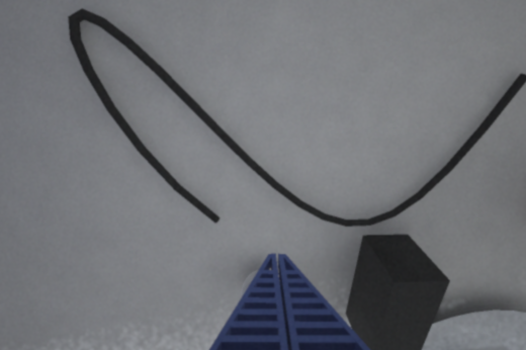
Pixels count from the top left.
Looking at the image, how far left or right of the fingertips is the plate @ (495, 345) (m)?
0.253 m to the right.
Advance the TCP 0.05 m along its approach direction: would it remain short of the plate @ (495, 345)? Reply YES or NO.
YES.
How far left/right must the TCP travel to sit in line with the block @ (395, 297) (m)?
0.088 m to the right.
Along the gripper frame's vertical axis, how far is the plate @ (495, 345) from where the gripper points (m)?
0.219 m down.
How does the arm need to move the fingertips, in the gripper frame, to reach the surface at (324, 287) (m)?
0.055 m to the right / 0.124 m down / 0.096 m forward.
Tell me the sideways distance I'd have to cover to line up with the surface at (230, 237). I need it in m.
0.030 m to the left.
